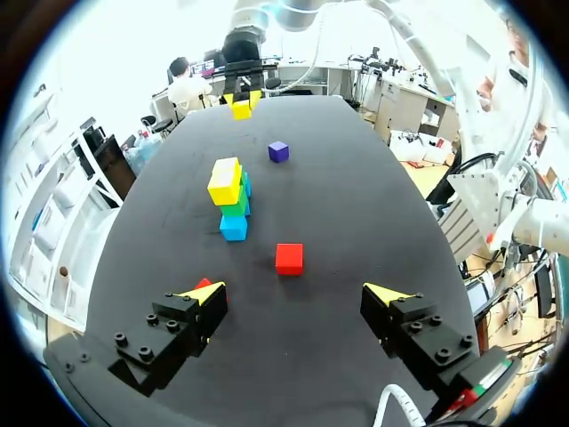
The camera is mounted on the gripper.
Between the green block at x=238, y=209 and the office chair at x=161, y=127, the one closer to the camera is the green block.
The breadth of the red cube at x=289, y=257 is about 0.031 m.
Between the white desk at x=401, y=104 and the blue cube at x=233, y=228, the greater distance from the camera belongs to the white desk.
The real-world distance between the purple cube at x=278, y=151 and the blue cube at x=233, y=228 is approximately 0.191 m.
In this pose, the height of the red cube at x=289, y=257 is 0.027 m.
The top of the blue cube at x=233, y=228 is 0.032 m above the table.
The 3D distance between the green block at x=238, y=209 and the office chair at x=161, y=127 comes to 2.319 m.
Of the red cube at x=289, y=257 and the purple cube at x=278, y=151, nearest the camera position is the red cube.
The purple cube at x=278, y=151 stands 0.030 m high.
